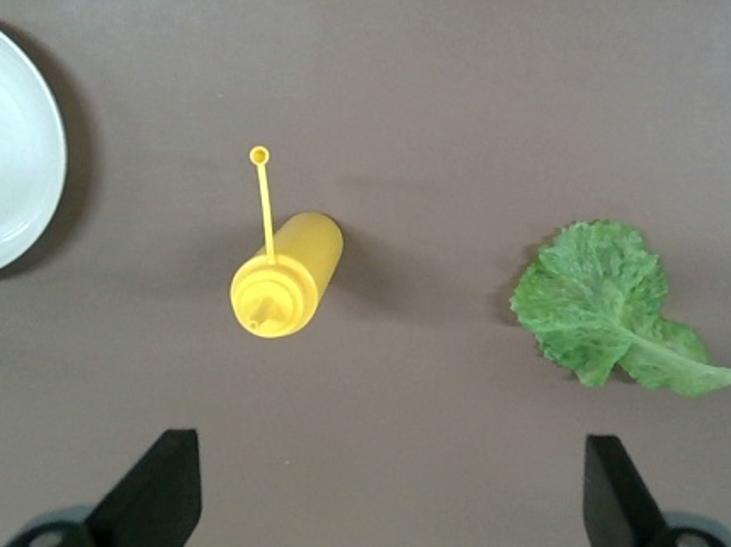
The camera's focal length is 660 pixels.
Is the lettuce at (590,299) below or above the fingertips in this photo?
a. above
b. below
a. above
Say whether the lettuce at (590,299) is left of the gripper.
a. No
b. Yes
a. No
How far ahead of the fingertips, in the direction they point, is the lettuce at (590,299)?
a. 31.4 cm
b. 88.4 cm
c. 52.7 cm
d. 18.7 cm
a. 31.4 cm
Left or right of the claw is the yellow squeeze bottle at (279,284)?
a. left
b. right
a. left
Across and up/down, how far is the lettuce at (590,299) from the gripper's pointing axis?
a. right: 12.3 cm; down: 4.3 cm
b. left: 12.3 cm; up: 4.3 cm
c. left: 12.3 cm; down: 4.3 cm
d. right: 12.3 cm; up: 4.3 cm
a. right: 12.3 cm; down: 4.3 cm
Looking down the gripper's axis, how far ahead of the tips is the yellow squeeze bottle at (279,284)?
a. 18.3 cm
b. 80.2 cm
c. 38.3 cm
a. 18.3 cm
